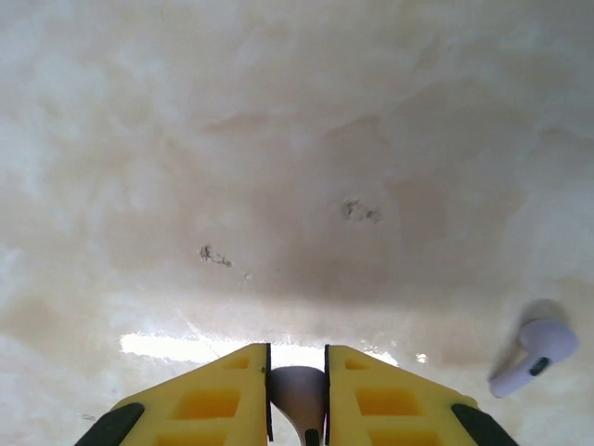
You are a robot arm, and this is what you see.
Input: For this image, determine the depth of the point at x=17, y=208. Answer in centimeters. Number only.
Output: 13.3
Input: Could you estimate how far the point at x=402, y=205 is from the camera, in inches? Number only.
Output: 4.8
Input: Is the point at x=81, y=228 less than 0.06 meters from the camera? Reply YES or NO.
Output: NO
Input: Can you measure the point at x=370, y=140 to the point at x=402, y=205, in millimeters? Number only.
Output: 24
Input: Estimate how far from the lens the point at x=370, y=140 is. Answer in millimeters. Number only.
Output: 120
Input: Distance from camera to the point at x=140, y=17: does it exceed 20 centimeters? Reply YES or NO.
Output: NO
